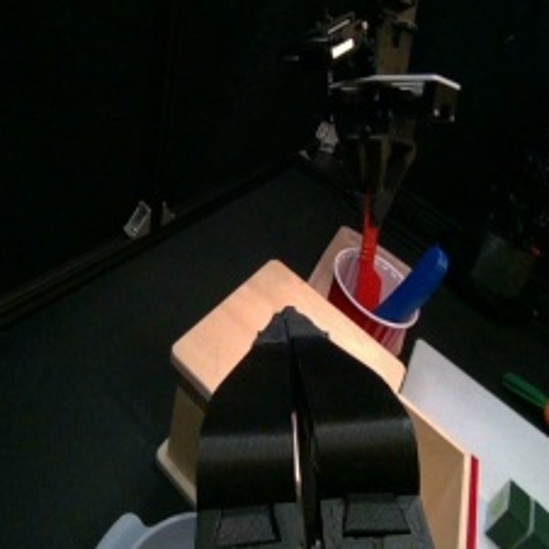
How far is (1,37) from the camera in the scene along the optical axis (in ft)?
0.885

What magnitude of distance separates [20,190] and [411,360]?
453mm

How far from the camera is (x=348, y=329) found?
0.325 m

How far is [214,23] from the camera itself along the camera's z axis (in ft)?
1.475

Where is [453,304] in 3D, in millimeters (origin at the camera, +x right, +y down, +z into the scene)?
(289, 37, 609)

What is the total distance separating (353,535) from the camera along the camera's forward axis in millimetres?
76

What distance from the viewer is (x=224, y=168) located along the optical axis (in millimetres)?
579

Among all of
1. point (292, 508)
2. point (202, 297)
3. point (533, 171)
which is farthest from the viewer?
point (533, 171)

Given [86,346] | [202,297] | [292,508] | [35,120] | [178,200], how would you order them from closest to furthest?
1. [292,508]
2. [35,120]
3. [86,346]
4. [202,297]
5. [178,200]

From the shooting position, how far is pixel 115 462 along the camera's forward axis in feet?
0.962

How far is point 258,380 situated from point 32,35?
0.311 metres

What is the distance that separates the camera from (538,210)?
616mm

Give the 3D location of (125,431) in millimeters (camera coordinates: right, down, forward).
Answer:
(-126, 99, 312)

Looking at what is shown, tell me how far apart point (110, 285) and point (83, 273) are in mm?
28

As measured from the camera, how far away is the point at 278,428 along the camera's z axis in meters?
0.079

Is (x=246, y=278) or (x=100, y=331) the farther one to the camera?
(x=246, y=278)

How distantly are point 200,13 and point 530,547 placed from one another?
0.524 m

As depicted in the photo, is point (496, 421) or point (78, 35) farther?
point (496, 421)

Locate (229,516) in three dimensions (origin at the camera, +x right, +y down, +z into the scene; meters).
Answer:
(-0.008, 0.033, 0.069)

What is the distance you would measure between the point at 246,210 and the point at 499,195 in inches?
17.46

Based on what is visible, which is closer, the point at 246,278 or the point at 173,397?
the point at 173,397

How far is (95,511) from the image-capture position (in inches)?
10.56

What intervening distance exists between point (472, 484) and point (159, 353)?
0.288 metres
